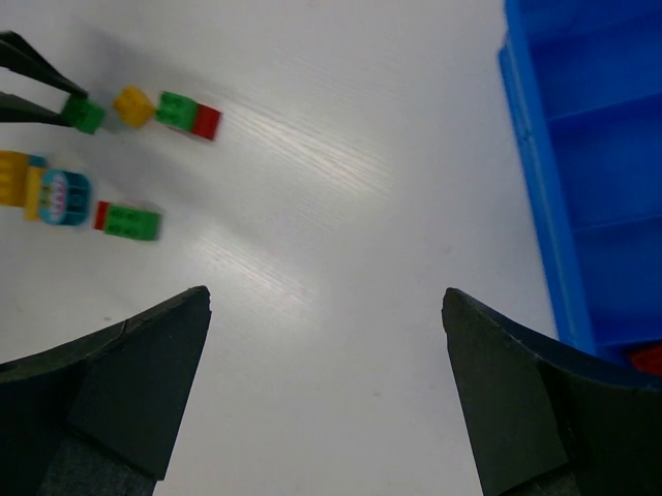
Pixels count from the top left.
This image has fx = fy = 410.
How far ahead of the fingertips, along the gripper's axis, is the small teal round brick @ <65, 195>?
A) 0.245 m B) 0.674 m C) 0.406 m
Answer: A
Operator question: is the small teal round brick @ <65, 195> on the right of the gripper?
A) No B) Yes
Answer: A
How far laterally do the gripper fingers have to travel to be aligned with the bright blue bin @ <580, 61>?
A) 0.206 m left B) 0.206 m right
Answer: B
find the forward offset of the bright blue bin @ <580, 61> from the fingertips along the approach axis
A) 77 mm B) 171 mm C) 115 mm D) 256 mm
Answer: D
